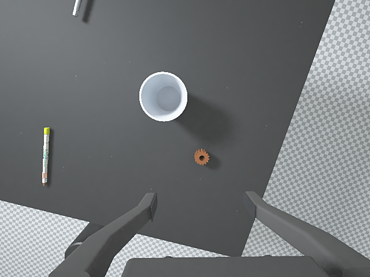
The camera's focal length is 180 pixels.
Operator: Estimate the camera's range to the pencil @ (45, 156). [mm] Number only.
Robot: 389
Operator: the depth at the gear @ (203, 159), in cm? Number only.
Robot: 38
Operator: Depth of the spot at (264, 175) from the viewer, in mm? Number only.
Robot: 393
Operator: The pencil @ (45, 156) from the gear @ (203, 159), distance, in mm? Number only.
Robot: 339
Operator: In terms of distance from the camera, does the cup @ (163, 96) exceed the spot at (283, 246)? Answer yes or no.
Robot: no
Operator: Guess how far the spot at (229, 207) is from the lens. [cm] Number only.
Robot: 41
